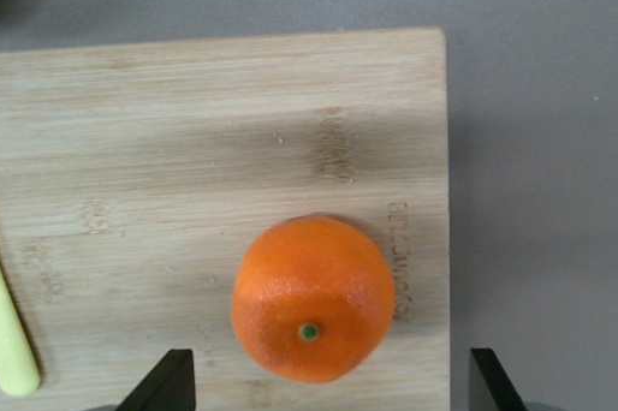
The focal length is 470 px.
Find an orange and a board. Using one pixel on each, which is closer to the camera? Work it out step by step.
Orange: at (314, 292), depth ≈ 18.9 cm
Board: at (135, 165), depth ≈ 22.7 cm
Comparison: 18.9 < 22.7
Answer: orange
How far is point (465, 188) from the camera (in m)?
0.249
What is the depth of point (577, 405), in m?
0.288
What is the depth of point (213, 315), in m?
0.251
